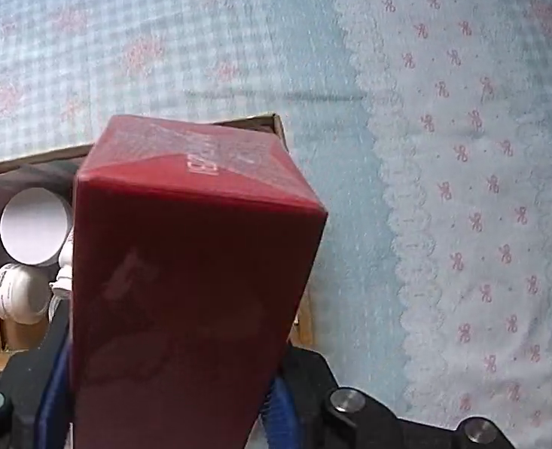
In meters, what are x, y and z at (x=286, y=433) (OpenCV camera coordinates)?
(0.004, 0.039, 0.081)

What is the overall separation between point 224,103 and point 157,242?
14.18 inches

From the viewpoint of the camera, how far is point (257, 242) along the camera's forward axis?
0.256ft

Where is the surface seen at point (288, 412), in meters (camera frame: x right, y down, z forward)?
(0.004, 0.035, 0.082)

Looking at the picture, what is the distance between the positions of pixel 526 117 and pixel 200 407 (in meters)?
0.419

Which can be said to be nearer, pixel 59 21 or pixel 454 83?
pixel 454 83

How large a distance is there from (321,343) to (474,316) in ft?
0.452

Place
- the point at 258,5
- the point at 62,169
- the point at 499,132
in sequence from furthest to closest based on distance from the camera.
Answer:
1. the point at 258,5
2. the point at 499,132
3. the point at 62,169

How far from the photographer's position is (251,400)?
0.305 feet

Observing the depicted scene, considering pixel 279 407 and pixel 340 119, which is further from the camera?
pixel 340 119

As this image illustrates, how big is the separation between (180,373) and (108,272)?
0.025 m

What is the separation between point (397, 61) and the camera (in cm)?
40.7

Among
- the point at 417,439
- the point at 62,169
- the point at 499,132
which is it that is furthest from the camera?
the point at 499,132

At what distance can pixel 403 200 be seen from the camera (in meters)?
0.394

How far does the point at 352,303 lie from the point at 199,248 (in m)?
0.326

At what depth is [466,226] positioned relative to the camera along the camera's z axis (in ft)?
1.265

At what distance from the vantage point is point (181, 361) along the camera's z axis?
0.085 m

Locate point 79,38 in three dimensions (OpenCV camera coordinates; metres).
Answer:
(-0.208, -0.206, 0.442)

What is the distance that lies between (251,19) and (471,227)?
0.936 ft

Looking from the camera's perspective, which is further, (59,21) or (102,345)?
(59,21)

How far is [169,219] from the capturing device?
0.244 ft

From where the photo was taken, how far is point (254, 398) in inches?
3.66

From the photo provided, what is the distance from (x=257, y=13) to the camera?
1.398 feet
